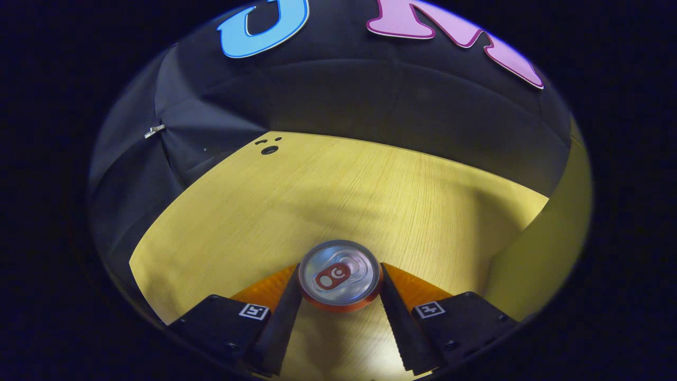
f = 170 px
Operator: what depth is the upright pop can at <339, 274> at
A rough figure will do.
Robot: 10 cm
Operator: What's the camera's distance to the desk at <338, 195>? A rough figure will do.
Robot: 30 cm
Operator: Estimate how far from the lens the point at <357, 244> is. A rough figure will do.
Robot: 11 cm
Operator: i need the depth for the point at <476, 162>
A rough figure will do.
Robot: 32 cm
